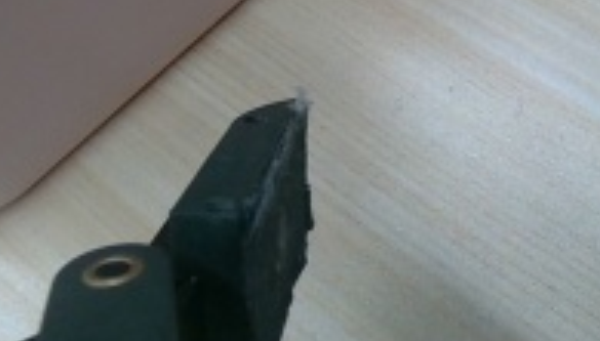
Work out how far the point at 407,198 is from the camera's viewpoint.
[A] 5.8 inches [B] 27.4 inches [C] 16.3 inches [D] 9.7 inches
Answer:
[A] 5.8 inches
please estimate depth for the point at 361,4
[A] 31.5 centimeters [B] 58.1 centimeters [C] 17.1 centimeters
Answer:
[C] 17.1 centimeters
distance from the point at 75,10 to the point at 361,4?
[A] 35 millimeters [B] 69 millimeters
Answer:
[B] 69 millimeters
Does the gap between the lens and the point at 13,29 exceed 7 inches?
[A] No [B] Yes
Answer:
[A] No
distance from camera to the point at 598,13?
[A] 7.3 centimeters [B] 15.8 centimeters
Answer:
[B] 15.8 centimeters
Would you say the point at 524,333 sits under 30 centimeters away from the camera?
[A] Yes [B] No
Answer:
[A] Yes
